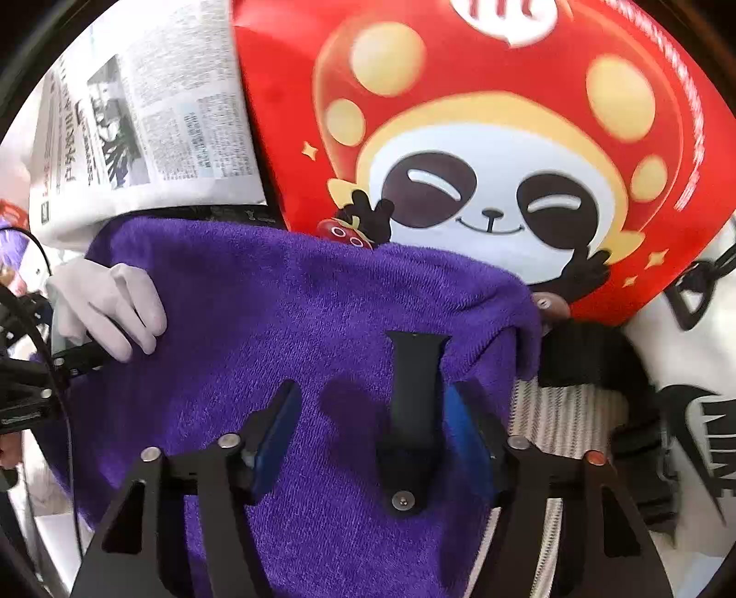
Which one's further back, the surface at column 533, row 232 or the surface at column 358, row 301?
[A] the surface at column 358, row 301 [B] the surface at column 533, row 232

[A] the surface at column 358, row 301

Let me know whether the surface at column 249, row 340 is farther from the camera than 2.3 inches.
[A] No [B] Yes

[B] Yes

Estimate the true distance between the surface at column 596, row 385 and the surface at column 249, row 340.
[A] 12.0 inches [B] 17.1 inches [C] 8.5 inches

[C] 8.5 inches

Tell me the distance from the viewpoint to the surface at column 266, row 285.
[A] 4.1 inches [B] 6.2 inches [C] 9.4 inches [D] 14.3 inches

[B] 6.2 inches

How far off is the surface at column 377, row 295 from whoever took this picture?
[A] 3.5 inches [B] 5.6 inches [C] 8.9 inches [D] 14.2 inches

[B] 5.6 inches

